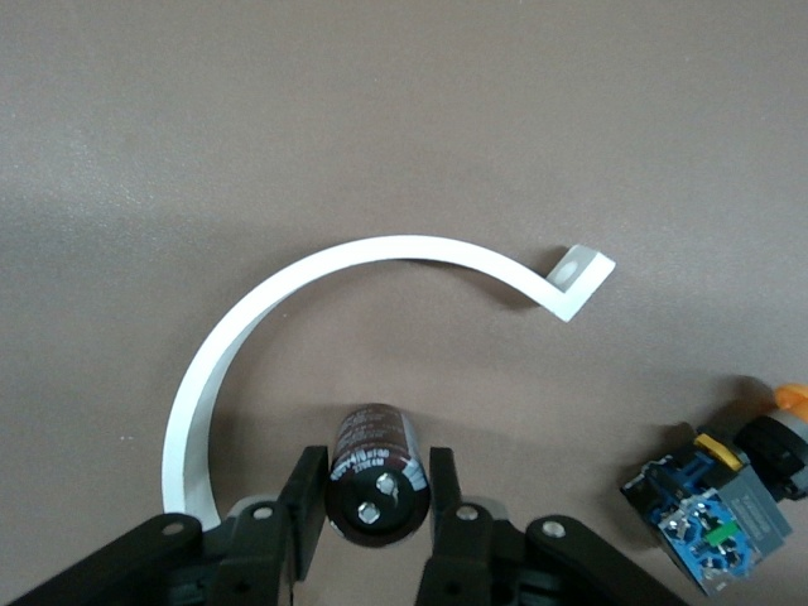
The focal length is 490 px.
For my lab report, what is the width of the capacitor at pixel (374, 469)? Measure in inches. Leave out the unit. 1.1
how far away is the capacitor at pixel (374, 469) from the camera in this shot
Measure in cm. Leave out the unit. 13.7
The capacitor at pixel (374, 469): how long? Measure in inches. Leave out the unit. 1.9
